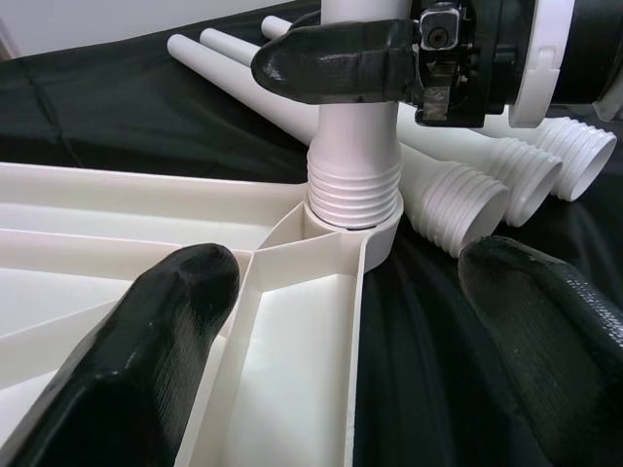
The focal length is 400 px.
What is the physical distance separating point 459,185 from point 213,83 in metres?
0.28

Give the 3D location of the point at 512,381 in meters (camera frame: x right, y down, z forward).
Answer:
(0.040, 0.030, 0.080)

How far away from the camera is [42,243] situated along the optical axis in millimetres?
230

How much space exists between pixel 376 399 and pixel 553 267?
14.5cm

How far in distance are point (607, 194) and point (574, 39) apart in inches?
8.32

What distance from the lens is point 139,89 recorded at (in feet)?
1.33

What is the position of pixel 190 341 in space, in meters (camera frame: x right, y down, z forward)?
(-0.023, 0.020, 0.074)

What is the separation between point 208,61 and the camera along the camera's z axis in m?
0.39

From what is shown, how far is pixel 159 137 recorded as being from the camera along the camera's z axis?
1.125 feet

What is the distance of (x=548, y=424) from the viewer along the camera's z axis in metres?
0.07

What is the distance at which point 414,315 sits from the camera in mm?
225

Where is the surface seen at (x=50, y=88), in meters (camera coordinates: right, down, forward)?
(-0.280, -0.152, 0.414)

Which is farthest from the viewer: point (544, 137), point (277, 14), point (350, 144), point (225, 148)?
point (277, 14)

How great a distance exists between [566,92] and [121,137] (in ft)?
1.09

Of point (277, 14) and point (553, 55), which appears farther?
point (277, 14)

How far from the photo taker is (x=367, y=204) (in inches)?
8.07

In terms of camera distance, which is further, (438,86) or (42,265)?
(42,265)

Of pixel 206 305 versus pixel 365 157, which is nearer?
pixel 206 305

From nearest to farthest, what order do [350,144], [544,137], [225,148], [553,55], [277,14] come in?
[553,55], [350,144], [544,137], [225,148], [277,14]

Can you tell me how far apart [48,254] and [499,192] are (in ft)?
0.86

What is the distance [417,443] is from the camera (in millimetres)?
182

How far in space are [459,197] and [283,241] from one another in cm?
10.3

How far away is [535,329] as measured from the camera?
72 millimetres
